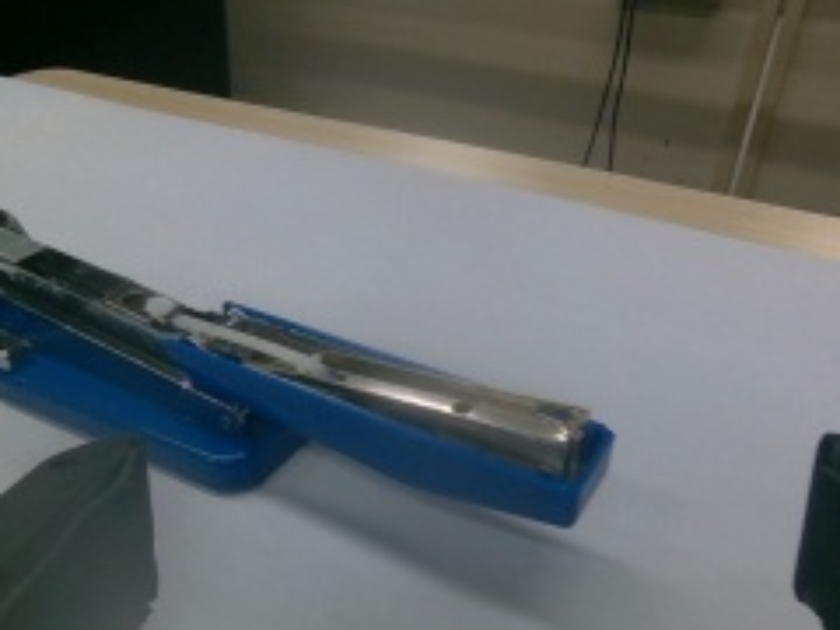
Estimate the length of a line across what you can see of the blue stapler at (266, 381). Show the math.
Actual span ≈ 4.4 cm
Edges: (231, 487), (286, 325)
Span in the image = √((286 − 231)² + (487 − 325)²) = 171 px
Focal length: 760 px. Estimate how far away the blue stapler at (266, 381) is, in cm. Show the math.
Distance = focal length × actual span / span in the image = 760 × 4.4 / 171 = 19.6 cm
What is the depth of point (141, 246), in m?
0.308
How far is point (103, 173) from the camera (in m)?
0.369
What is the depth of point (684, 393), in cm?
23.3
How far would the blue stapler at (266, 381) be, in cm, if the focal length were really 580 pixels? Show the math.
Distance = focal length × actual span / span in the image = 580 × 4.4 / 171 = 14.9 cm
